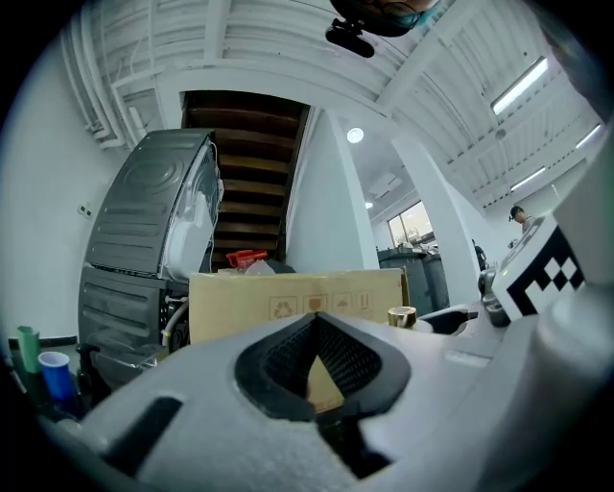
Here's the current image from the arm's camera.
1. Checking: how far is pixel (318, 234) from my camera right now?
Close to 42.5 inches.
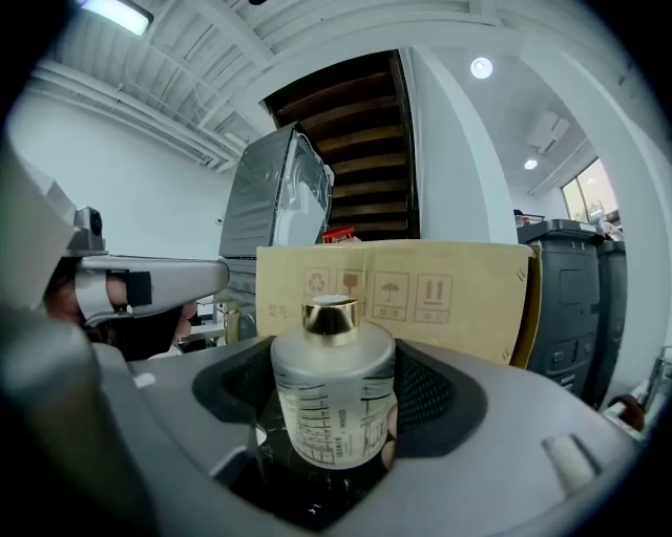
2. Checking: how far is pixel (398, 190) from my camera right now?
Close to 59.4 inches.
